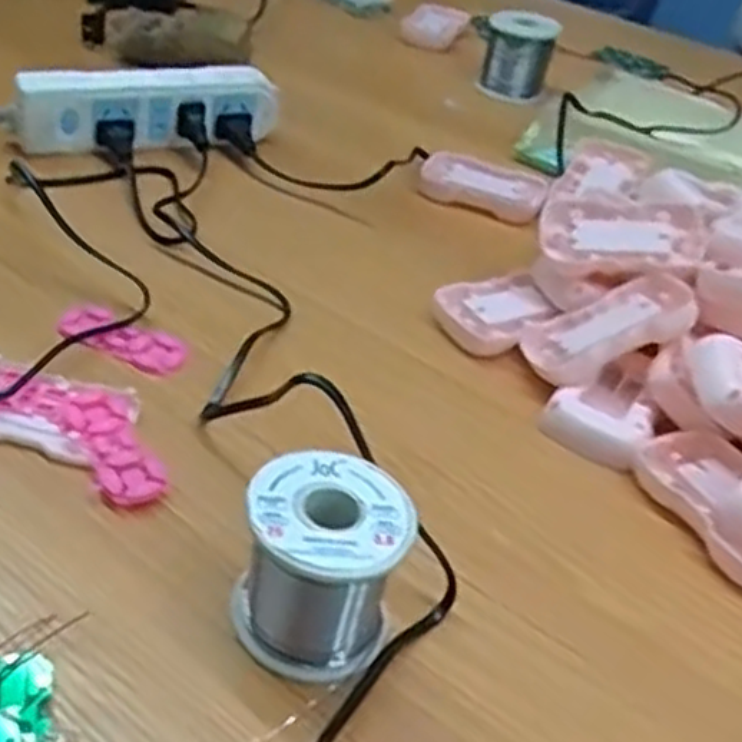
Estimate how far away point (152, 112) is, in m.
0.686
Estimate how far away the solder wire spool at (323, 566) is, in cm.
37.4
